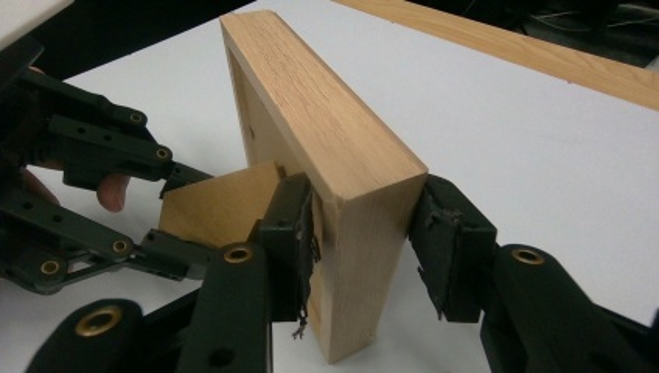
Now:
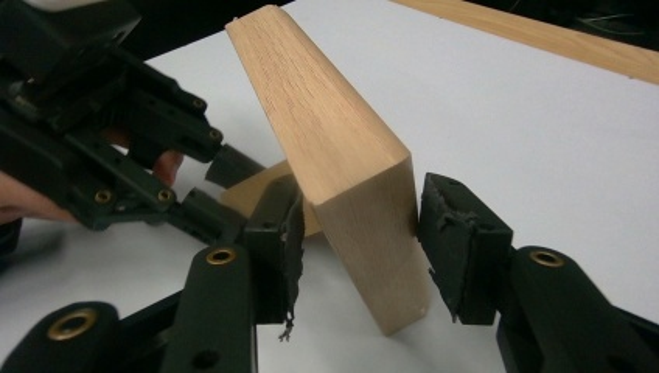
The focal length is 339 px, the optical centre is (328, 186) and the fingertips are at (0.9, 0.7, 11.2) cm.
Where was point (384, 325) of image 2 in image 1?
[334, 351]
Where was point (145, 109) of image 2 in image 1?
[74, 140]
